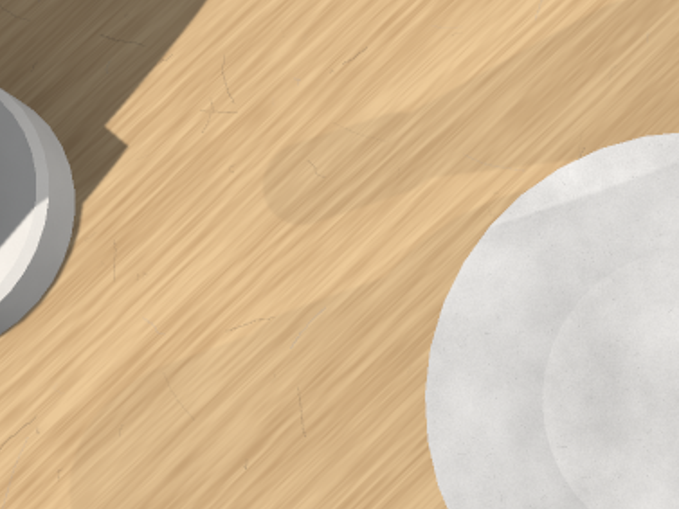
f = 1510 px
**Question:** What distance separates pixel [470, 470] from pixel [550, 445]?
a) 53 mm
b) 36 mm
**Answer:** b

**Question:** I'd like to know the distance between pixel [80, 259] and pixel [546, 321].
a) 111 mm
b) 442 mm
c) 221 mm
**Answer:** c

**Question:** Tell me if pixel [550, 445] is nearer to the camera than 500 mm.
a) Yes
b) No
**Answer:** b

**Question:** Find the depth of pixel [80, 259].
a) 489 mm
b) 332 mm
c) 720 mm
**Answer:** c

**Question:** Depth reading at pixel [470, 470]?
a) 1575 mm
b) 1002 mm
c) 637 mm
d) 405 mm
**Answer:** c

